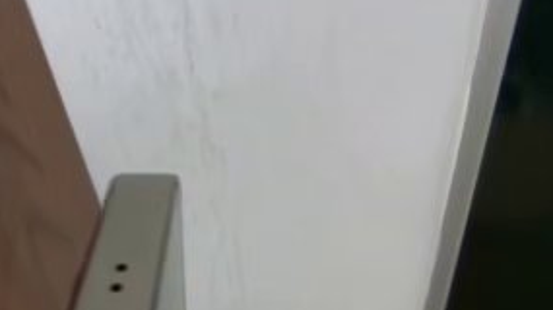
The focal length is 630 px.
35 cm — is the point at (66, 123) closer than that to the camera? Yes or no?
No.
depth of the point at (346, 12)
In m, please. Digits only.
0.470
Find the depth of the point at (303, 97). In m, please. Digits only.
0.532
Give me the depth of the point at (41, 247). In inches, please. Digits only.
22.7
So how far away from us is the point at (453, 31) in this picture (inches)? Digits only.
18.6
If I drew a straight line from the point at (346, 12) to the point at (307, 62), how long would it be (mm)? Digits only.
54
